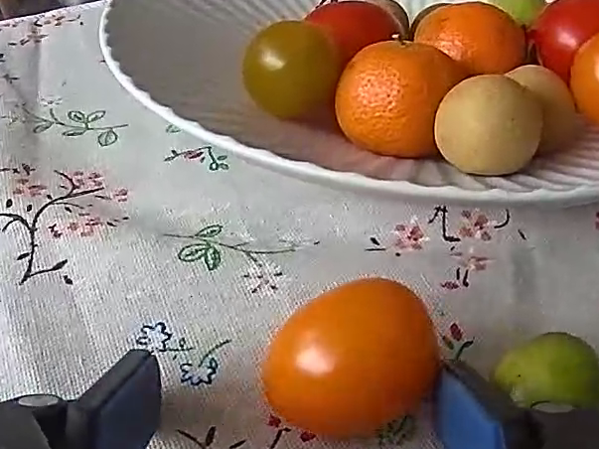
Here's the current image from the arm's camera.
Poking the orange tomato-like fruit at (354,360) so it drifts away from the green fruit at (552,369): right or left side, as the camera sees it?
right
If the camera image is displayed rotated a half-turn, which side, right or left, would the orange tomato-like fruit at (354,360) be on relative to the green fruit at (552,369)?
right
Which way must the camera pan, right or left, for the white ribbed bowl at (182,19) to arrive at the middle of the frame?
left
